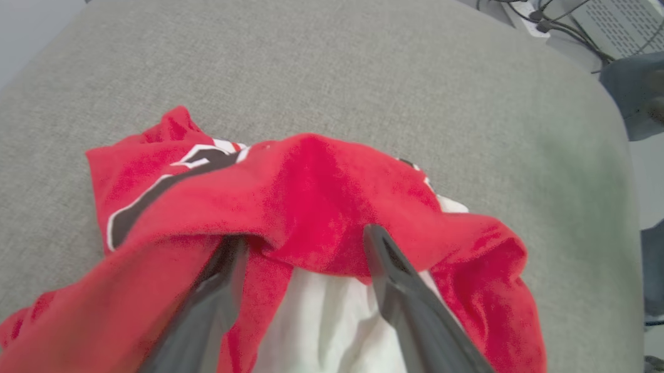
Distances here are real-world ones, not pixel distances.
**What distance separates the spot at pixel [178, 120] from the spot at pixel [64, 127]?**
about 3.1in

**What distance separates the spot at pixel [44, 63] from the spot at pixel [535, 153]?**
about 15.4in

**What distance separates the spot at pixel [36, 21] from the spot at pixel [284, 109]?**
about 11.4in

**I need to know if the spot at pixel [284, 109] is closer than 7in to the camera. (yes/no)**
no

